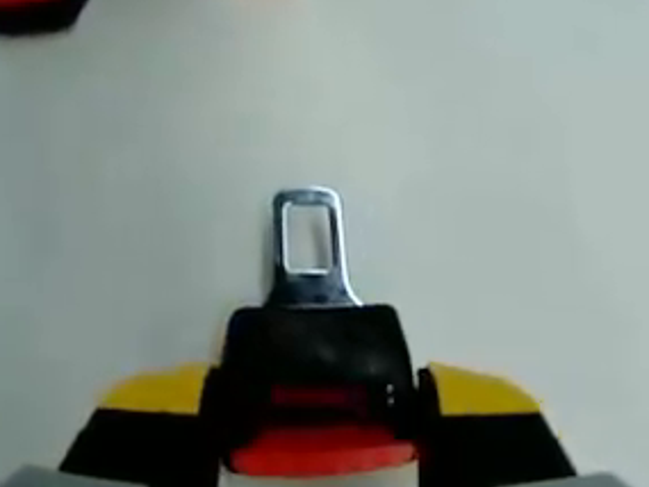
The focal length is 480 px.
the depth at the point at (x=561, y=3), in mm? Leave out the unit. -> 246
Order the point at (x=26, y=372) and the point at (x=502, y=299) by distance to the camera: which is closest? -> point at (x=26, y=372)
What's the depth of the point at (x=622, y=281) in this frame, in mm? Leave out the unit. -> 163
Report the depth value at the point at (x=390, y=180). In mm, please. Leave out the unit. -> 174
Estimate the true distance between the point at (x=26, y=372) and the point at (x=502, y=299). In mm, please. Leave out the unit. -> 157
